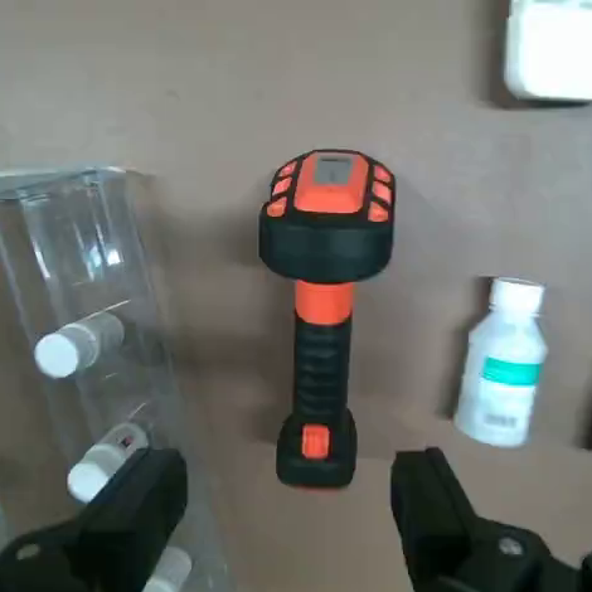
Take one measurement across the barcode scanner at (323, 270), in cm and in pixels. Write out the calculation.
True size: about 19.6 cm
Edges: (310, 486), (331, 150)
Size in pixels = sqrt((331 - 310)^2 + (486 - 150)^2) = 337 px
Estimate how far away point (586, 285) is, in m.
0.314
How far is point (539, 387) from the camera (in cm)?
33.2
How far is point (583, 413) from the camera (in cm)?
33.4
